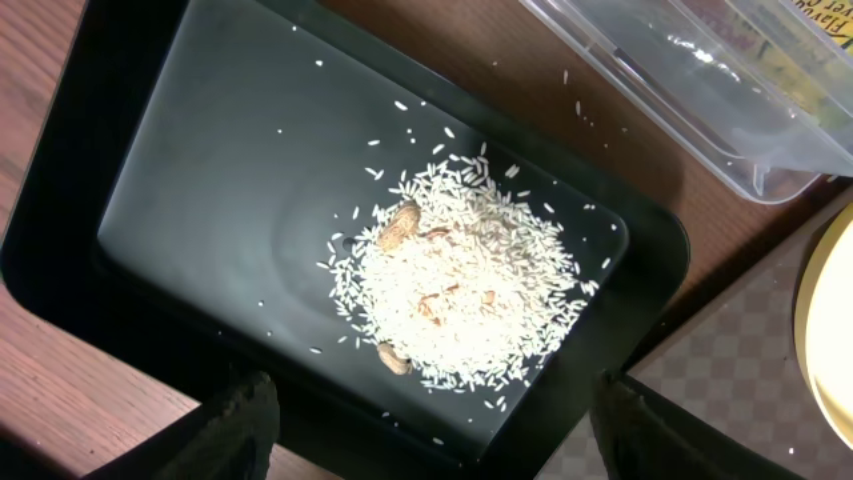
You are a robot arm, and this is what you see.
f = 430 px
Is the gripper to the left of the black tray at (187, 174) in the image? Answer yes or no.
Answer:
no
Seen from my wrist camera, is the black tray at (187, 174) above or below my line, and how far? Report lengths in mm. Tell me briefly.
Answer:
5 millimetres up relative to the gripper axis.
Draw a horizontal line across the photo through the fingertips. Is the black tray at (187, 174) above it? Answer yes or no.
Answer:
Yes.
